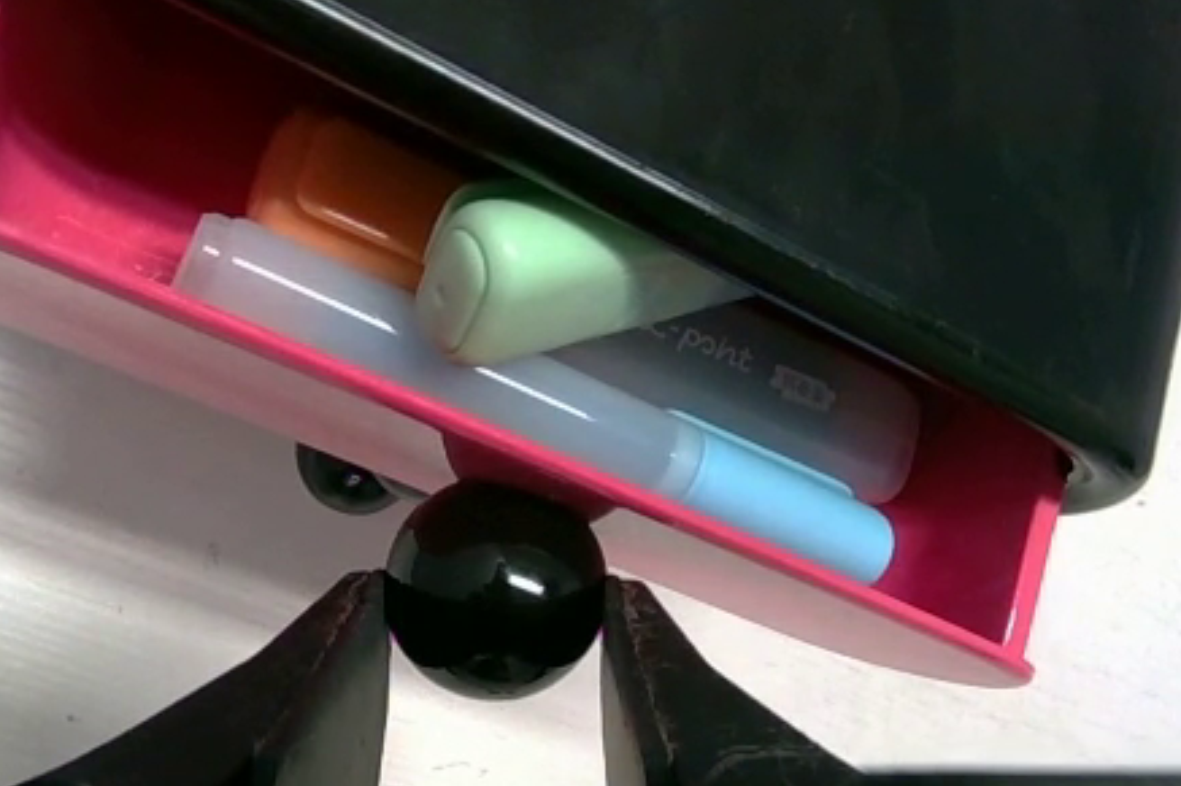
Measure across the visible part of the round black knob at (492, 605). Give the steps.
True span ~ 2.8 cm
Endpoints: (479, 692), (511, 486)
Span in pixels = sqrt((511 - 479)**2 + (692 - 486)**2) = 208 px
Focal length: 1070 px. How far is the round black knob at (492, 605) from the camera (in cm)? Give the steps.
Depth = focal length * true span / span in pixels = 1070 * 2.8 / 208 = 14.4 cm
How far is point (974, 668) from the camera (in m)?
0.165
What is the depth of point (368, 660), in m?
0.132
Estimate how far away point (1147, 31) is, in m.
0.161
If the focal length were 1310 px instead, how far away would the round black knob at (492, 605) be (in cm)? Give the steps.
Depth = focal length * true span / span in pixels = 1310 * 2.8 / 208 = 17.6 cm
